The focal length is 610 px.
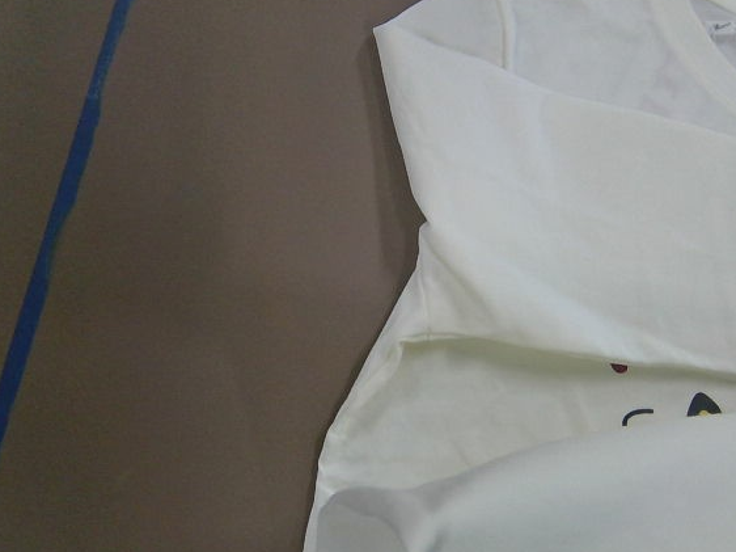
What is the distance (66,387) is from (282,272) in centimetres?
12.3

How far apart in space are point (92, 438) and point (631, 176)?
32.4 cm

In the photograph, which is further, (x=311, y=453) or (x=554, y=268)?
(x=554, y=268)

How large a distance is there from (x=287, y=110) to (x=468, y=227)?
118 millimetres

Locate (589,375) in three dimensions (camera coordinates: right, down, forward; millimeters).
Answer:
(123, 55, 338)

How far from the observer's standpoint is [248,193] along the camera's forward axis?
328 millimetres

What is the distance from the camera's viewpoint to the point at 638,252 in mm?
345

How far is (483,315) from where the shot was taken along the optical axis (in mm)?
334

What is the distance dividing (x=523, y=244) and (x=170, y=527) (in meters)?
0.237

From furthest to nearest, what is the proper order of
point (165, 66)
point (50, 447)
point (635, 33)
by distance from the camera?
point (635, 33) → point (165, 66) → point (50, 447)

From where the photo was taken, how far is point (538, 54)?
351 millimetres

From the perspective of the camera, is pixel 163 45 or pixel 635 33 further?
pixel 635 33

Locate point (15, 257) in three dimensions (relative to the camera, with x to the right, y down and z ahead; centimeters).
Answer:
(-18.0, -0.9, 31.1)

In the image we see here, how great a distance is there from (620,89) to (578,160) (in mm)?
51

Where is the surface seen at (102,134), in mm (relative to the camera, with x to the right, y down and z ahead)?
(-140, -75, 323)

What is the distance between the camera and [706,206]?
0.353m

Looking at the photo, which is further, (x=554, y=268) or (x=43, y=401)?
(x=554, y=268)

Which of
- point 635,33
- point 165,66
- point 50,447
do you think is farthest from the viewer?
point 635,33

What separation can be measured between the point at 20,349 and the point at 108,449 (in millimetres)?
67

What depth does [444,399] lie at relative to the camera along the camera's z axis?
0.328 meters

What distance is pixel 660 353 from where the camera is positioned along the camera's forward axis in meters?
0.339

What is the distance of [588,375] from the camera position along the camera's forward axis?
13.30 inches

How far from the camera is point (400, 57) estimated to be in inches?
13.49
